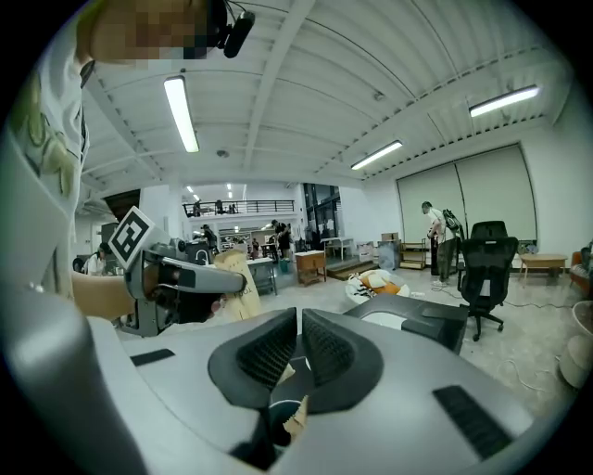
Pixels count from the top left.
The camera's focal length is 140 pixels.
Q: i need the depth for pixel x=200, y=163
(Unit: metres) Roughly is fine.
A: The depth is 2.50 metres.
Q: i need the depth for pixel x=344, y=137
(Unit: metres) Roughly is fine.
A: The depth is 2.37 metres.
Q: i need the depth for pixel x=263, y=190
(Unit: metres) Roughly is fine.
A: The depth is 5.08 metres.
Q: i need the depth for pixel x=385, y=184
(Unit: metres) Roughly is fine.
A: The depth is 4.01 metres.
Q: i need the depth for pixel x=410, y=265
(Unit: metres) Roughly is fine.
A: The depth is 3.34 metres.
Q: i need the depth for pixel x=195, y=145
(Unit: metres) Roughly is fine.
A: The depth is 1.52 metres.
